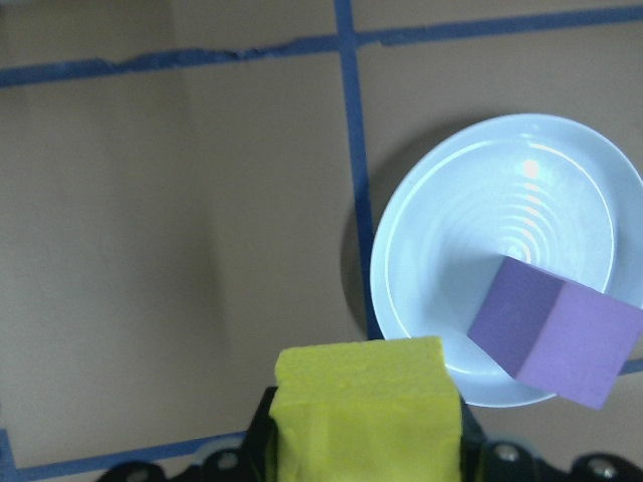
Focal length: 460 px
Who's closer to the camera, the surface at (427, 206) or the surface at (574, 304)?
The surface at (574, 304)
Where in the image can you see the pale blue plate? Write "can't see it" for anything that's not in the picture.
(502, 252)
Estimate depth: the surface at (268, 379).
Approx. 0.301m
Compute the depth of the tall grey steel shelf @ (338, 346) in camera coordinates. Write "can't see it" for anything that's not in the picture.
can't see it
